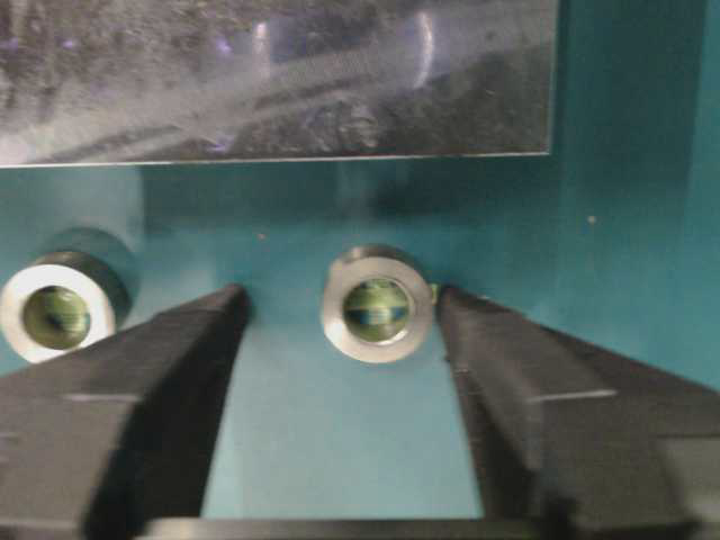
[INFO] distance from camera to point x=101, y=72 (centimetres): 13
[INFO] depth order point x=70, y=288 vs point x=663, y=465 - farther: point x=70, y=288
[INFO] point x=258, y=270 vs point x=115, y=430 closest: point x=115, y=430
[INFO] deeper of point x=288, y=188 and point x=523, y=127: point x=288, y=188
[INFO] viewer distance to the small metal washer seen at x=377, y=305 (centimetres): 17
[INFO] straight-line distance the small metal washer seen at x=377, y=305 to point x=258, y=270 (centimetres): 3
